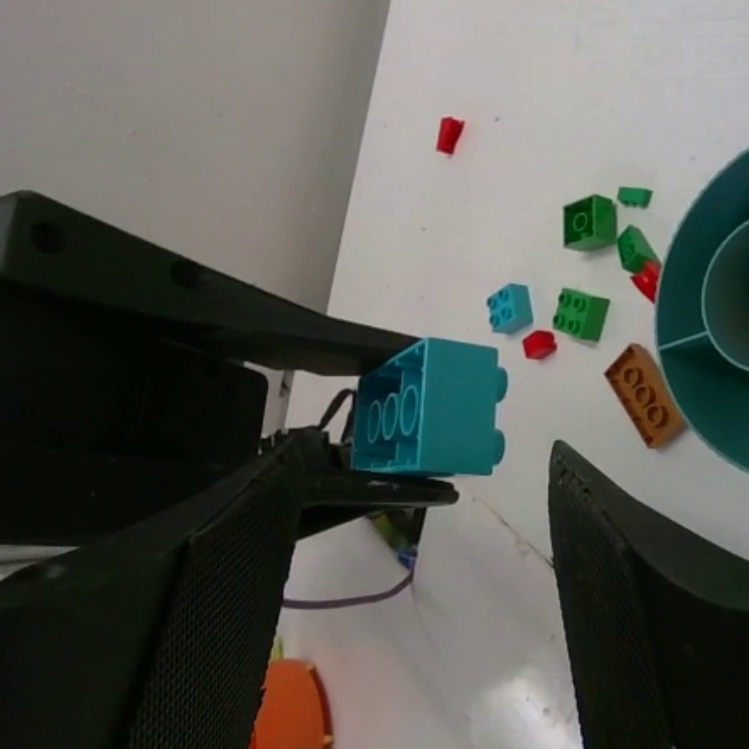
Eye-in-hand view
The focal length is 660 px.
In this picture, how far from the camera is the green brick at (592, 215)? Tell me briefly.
Along the camera's viewing axis, the green brick at (592, 215) is 0.475 m out.
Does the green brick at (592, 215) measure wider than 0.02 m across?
yes
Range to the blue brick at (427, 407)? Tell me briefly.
The blue brick at (427, 407) appears at a camera distance of 0.155 m.
